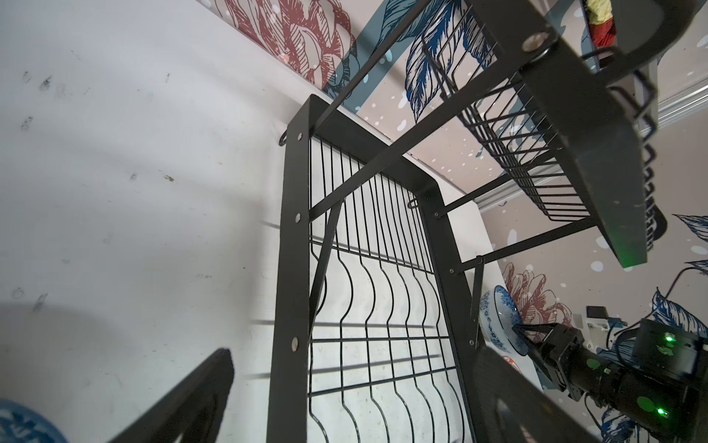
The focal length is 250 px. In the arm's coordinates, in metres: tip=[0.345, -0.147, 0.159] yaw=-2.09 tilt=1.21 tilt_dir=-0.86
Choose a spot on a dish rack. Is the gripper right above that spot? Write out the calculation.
Dish rack: pixel (384, 366)
Going straight down, the gripper lands at: (219, 384)
Error right in the image ≈ 0.174 m
Error up in the image ≈ 0.021 m
Image right, in the arm's axes = (cos(yaw), sin(yaw)) = (cos(-2.09), sin(-2.09)) = (-0.496, -0.868)
Image up, in the arm's axes = (-sin(yaw), cos(yaw)) = (0.868, -0.496)
Move = error right × image right + error up × image up = 0.174 × (-0.496, -0.868) + 0.021 × (0.868, -0.496) = (-0.068, -0.161) m
Target = tip + move = (0.345, -0.147) + (-0.068, -0.161) = (0.277, -0.308) m
Length of the move = √((-0.068)² + (-0.161)²) = 0.175 m
Lined up (within 0.02 m)? 0.175 ≥ 0.02, so no
